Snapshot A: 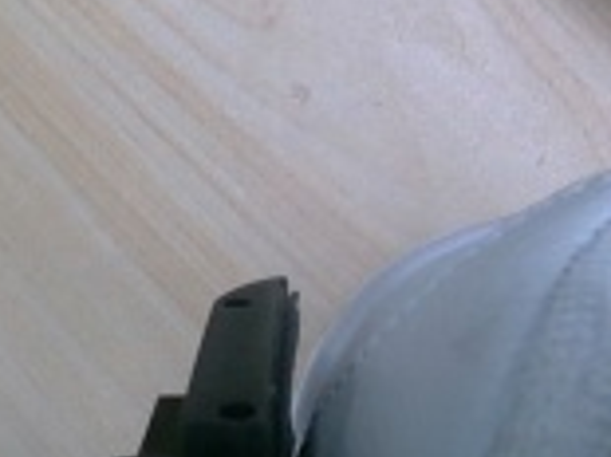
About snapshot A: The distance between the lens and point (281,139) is 16.2 cm.
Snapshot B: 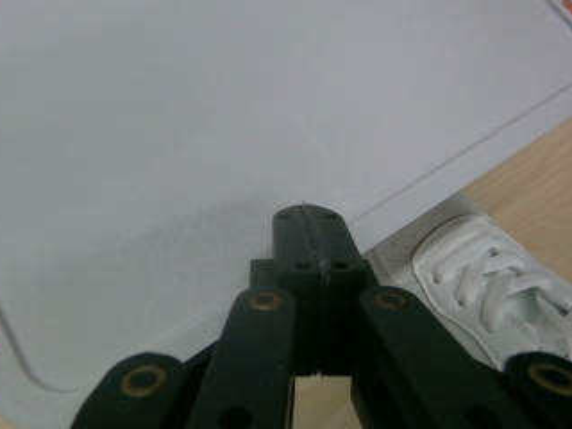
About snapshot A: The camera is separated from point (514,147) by 15.7 cm.
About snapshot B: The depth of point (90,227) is 11.1 cm.
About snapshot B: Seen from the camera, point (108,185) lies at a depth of 11.7 cm.
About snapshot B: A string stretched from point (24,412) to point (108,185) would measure 6.4 cm.
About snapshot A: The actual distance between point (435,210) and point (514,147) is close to 1.8 cm.
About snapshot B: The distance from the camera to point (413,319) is 6.6 cm.
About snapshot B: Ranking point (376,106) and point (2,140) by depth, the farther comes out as point (376,106).
